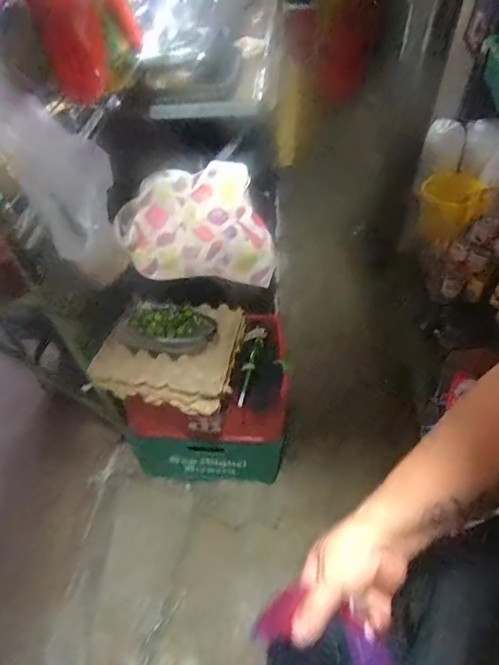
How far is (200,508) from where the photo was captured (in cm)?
127.8

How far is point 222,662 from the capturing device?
105.3 cm

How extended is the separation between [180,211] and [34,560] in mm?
1161

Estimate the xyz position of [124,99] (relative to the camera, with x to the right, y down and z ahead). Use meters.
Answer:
(-0.317, -0.592, 1.076)

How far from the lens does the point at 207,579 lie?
3.855 feet

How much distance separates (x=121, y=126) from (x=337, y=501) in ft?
4.22

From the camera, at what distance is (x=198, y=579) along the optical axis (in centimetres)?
117.0

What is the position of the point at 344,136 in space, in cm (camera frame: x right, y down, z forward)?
(34.7, -71.4, 154.2)

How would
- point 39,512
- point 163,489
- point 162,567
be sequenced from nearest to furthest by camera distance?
point 162,567
point 163,489
point 39,512

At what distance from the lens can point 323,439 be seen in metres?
1.44

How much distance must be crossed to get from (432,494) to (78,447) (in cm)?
150.7

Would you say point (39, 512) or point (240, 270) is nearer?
point (240, 270)

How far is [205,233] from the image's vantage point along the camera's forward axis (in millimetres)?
1000

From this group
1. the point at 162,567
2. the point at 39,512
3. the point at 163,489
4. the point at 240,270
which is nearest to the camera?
the point at 240,270

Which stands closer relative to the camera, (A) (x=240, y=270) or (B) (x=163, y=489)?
(A) (x=240, y=270)

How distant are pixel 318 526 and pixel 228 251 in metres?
0.89

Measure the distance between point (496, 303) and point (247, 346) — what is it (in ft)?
2.08

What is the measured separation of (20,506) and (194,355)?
92.6cm

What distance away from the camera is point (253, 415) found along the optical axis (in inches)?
45.13

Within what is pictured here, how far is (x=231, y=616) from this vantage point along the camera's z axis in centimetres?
112.5

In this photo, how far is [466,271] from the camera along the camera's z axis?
120.8 cm

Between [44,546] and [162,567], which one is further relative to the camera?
[44,546]

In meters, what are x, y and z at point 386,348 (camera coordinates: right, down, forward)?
(0.468, 0.056, 1.449)
